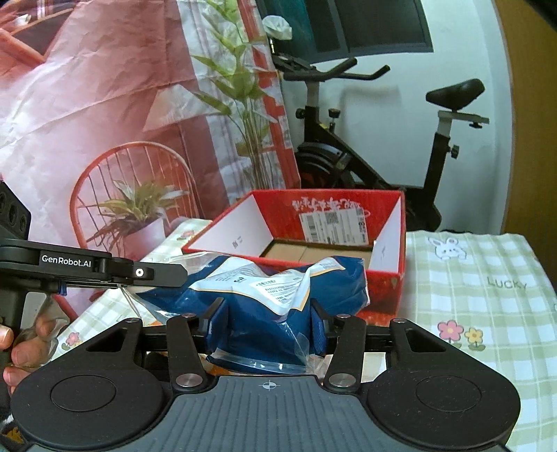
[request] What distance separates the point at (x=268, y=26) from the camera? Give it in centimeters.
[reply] 111.7 centimeters.
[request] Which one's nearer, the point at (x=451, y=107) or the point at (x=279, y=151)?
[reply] The point at (x=451, y=107).
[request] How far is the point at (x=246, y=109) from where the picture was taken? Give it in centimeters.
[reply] 87.0 centimeters.
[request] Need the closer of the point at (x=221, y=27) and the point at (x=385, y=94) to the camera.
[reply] The point at (x=221, y=27).
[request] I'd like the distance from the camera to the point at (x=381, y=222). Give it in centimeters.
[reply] 43.3 centimeters.
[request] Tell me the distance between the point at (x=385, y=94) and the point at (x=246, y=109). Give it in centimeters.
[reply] 69.0 centimeters.
